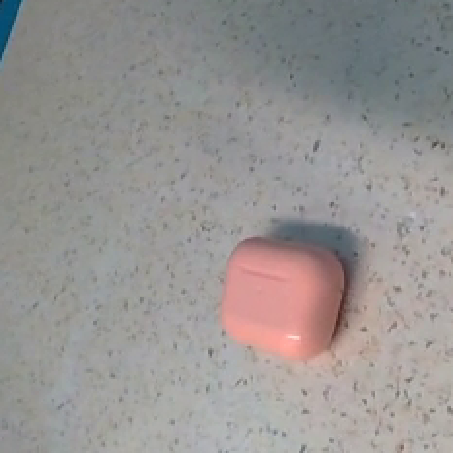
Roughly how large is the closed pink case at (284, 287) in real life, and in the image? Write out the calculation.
True size ≈ 4.3 cm
Opposite edges: (271, 353), (293, 243)
Apparent size = √((293 − 271)² + (353 − 243)²) = 112 px
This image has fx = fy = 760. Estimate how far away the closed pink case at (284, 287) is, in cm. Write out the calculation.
Distance = focal length × true size ÷ apparent size = 760 × 4.3 ÷ 112 = 29.2 cm
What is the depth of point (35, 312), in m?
0.479
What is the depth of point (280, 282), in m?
0.292
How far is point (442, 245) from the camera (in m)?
0.268
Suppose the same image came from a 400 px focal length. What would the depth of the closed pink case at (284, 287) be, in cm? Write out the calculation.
Distance = focal length × true size ÷ apparent size = 400 × 4.3 ÷ 112 = 15.4 cm
